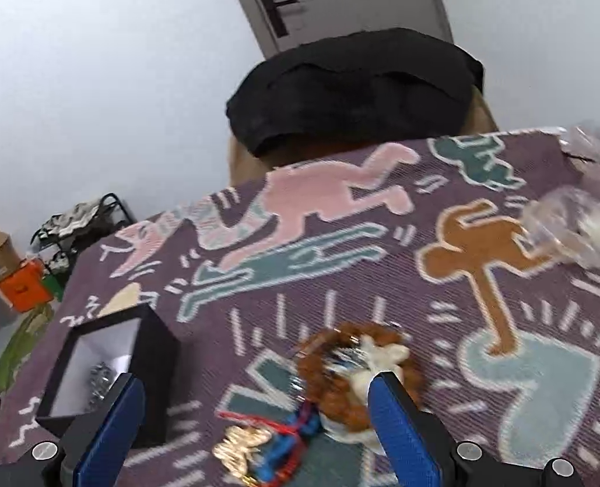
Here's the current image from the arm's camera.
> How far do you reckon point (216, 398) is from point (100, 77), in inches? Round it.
69
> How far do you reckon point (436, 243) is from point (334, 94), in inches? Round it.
16
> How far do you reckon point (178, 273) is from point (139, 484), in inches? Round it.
10
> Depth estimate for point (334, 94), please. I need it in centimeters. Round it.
62
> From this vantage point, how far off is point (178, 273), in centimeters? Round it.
43
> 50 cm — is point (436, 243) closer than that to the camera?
Yep.
